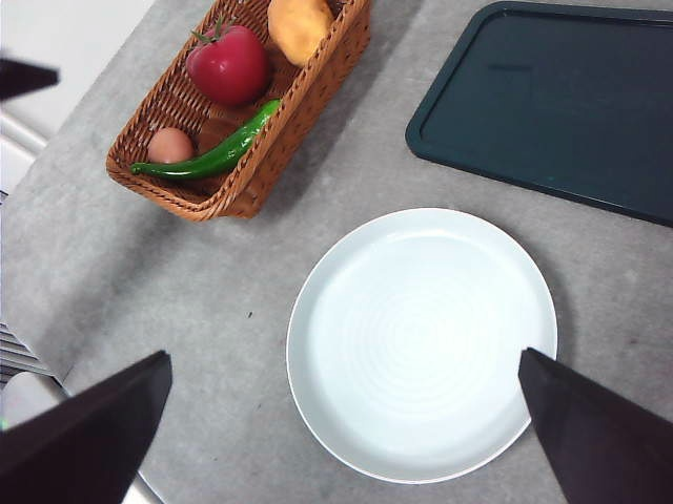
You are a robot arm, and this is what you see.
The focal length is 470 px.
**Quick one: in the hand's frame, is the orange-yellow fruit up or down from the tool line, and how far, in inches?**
up 4 inches

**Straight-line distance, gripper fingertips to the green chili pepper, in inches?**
roughly 15 inches

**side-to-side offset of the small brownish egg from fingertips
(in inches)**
left 7 inches

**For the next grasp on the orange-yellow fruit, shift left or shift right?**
left

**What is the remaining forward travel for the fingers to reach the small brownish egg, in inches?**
roughly 15 inches

